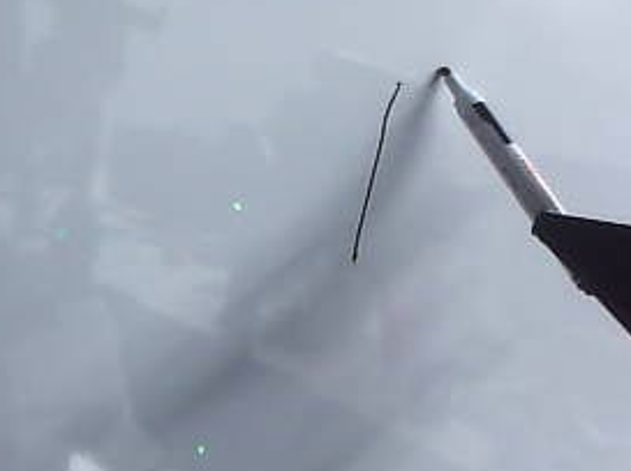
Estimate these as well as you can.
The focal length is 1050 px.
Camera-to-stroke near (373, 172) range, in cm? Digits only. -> 52.8
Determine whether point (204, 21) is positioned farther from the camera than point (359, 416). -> no
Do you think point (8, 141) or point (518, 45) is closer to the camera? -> point (8, 141)
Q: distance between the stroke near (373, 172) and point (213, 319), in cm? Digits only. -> 11.0
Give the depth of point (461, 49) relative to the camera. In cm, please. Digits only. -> 54.3
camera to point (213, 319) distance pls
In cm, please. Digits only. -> 49.7
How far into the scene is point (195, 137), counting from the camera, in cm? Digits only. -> 47.4
